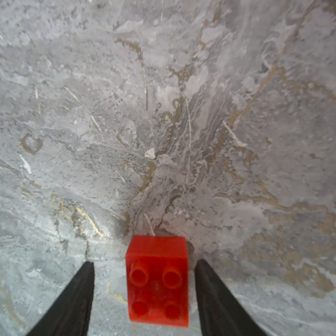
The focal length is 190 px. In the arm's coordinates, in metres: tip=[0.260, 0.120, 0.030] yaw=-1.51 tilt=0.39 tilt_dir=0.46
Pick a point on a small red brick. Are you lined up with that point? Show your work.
Small red brick: pixel (158, 293)
Spot straight below the gripper: (148, 271)
Error right in the picture ≈ 0.005 m
Error up in the picture ≈ -0.011 m
Picture right, in the arm's axes = (cos(yaw), sin(yaw)) = (cos(-1.51), sin(-1.51)) = (0.061, -0.998)
Picture up, in the arm's axes = (-sin(yaw), cos(yaw)) = (0.998, 0.061)
Move = error right × picture right + error up × picture up = 0.005 × (0.061, -0.998) + (-0.011) × (0.998, 0.061) = (-0.011, -0.006) m
Goal = tip + move = (0.260, 0.120) + (-0.011, -0.006) = (0.249, 0.114) m
Distance to move = √((-0.011)² + (-0.006)²) = 0.013 m
Lined up (within 0.02 m)? 0.013 < 0.02, so yes
